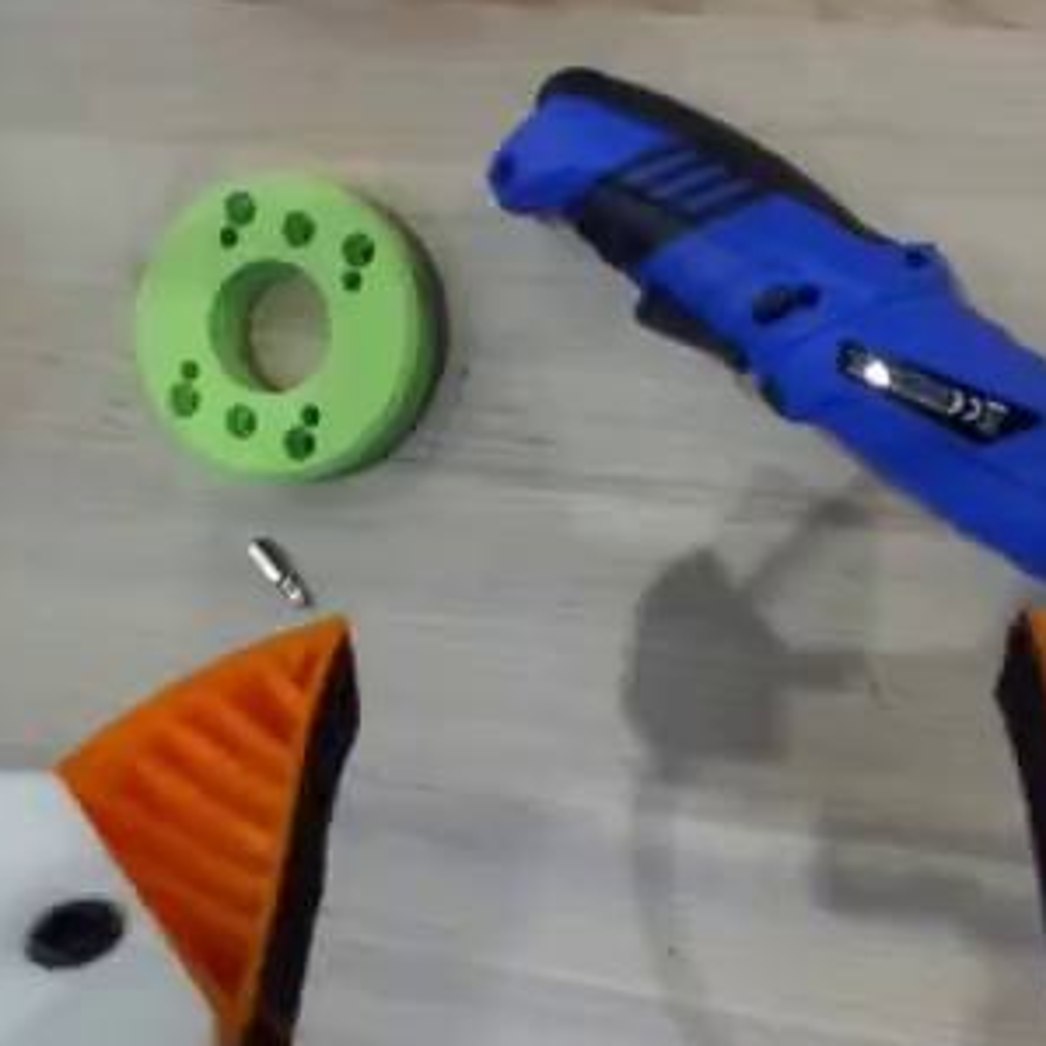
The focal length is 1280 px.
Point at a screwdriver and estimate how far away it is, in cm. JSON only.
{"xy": [851, 334], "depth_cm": 31.2}
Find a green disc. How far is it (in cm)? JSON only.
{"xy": [295, 316], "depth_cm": 38.5}
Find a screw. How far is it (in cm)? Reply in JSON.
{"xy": [281, 575], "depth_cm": 39.1}
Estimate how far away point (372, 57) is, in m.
0.377
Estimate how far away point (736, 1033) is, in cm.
37.5
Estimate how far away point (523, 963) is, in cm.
38.6
